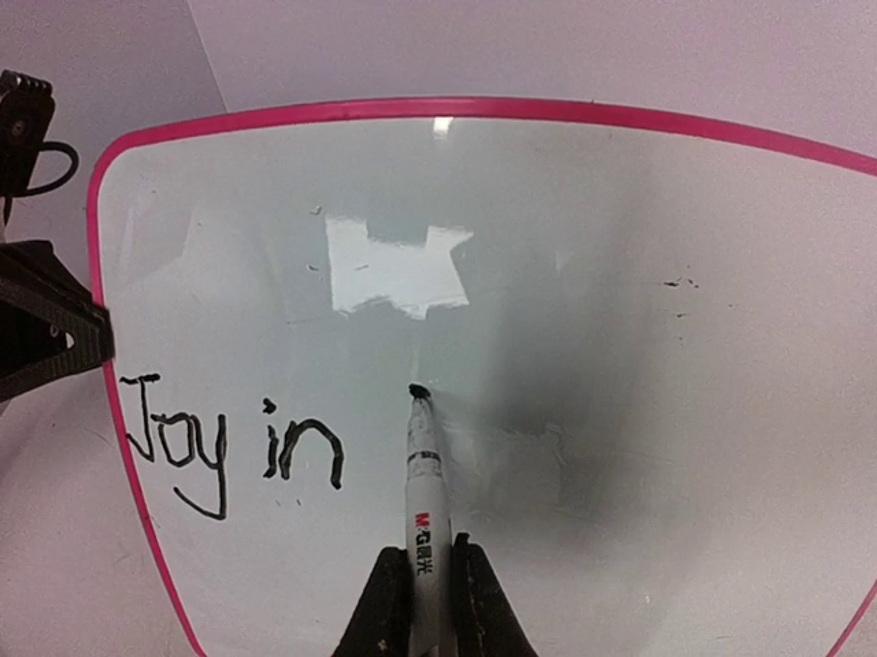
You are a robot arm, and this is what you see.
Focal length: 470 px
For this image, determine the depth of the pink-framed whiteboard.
13.1 centimetres

